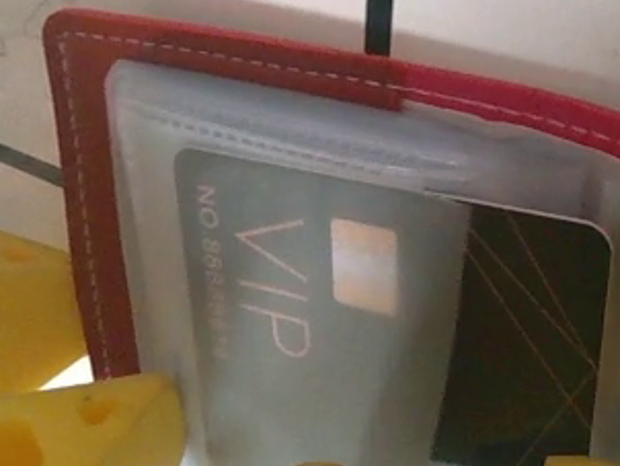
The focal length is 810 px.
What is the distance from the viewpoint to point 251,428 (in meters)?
0.12

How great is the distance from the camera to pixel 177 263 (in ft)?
0.37

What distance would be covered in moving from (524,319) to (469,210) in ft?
0.04

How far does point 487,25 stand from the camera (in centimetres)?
8.9

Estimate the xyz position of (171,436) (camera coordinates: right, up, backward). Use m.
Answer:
(-0.020, -0.030, -0.124)

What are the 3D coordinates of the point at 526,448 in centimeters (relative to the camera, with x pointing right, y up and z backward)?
(2.4, -2.4, -8.9)

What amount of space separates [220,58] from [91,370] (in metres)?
0.07

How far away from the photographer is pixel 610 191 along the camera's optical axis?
7.9 centimetres

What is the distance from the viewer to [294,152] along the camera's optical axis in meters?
0.10

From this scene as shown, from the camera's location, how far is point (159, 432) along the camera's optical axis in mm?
119

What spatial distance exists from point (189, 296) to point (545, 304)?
0.05 m

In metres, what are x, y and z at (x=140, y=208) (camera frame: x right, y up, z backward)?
(-0.023, 0.003, -0.116)

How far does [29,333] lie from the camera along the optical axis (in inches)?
5.69

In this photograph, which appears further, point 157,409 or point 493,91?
point 157,409

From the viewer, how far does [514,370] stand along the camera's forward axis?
0.09 meters

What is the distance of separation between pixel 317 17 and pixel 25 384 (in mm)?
86

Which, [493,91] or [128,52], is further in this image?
[128,52]

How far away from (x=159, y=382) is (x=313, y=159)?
0.05 m

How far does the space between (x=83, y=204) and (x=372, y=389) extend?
0.06 meters

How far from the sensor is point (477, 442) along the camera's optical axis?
92mm

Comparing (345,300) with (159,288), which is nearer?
(345,300)
